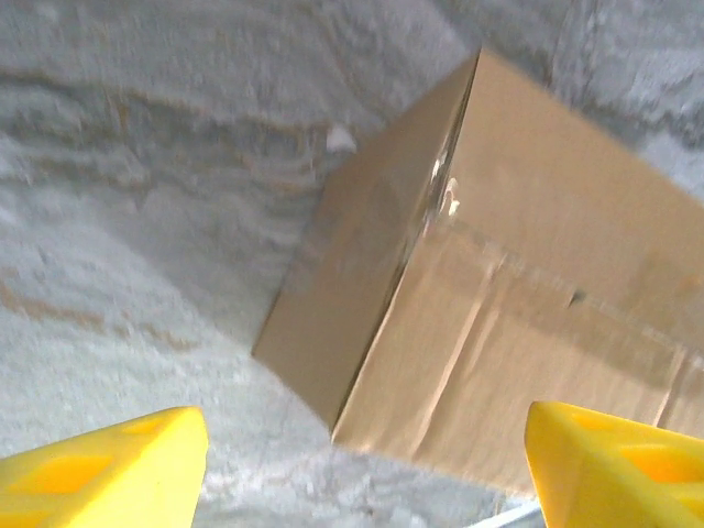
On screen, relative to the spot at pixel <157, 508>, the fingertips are higher.
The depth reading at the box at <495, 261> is 0.13 m.
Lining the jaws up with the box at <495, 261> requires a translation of 0.04 m right and 0.02 m up.
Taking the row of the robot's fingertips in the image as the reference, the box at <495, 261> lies above it.
